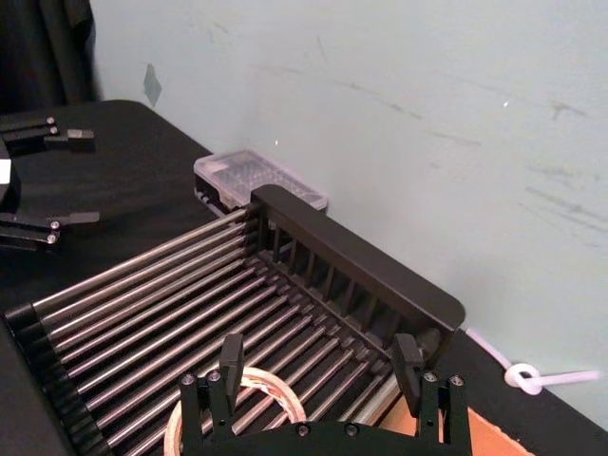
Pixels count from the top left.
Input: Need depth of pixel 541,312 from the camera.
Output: 11.8 in
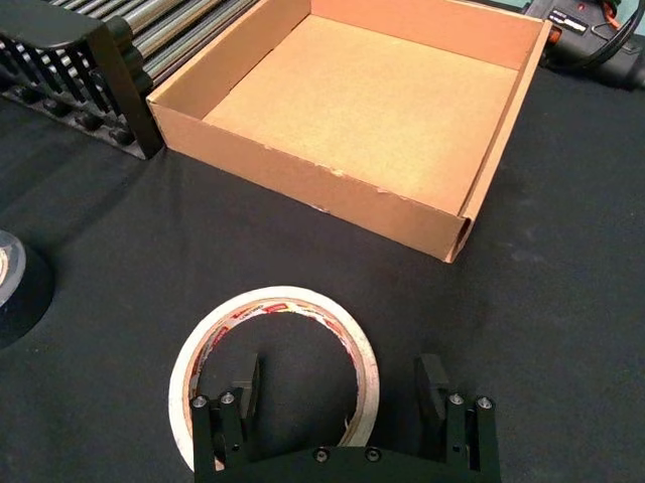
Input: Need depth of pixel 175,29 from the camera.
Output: 12.6 in
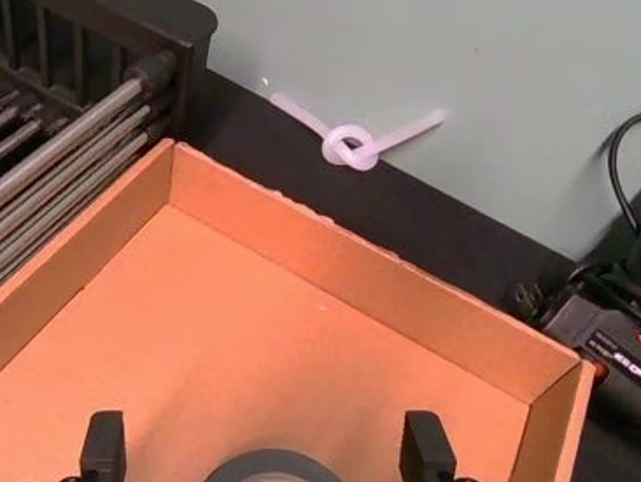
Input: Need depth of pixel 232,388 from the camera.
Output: 10.9 in
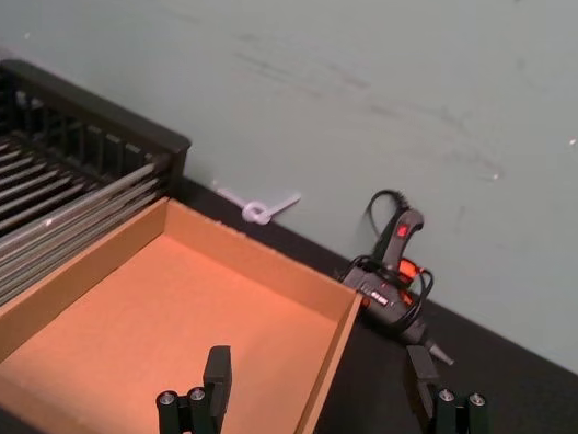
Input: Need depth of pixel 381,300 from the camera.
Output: 14.9 in
